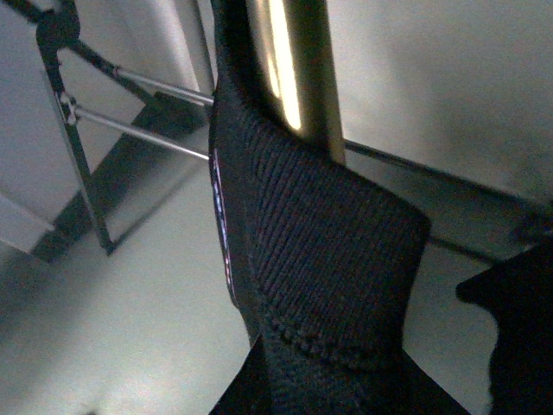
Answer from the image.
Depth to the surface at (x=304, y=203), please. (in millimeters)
62 mm
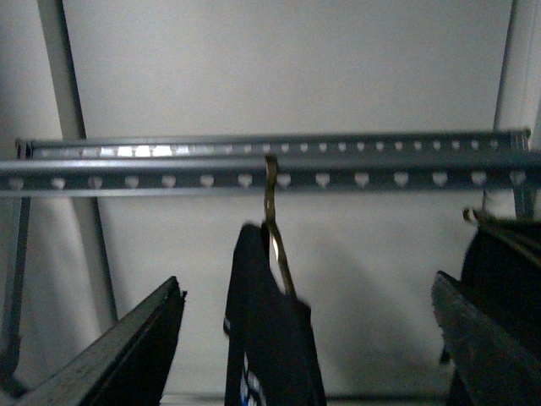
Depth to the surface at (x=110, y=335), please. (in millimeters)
74 mm
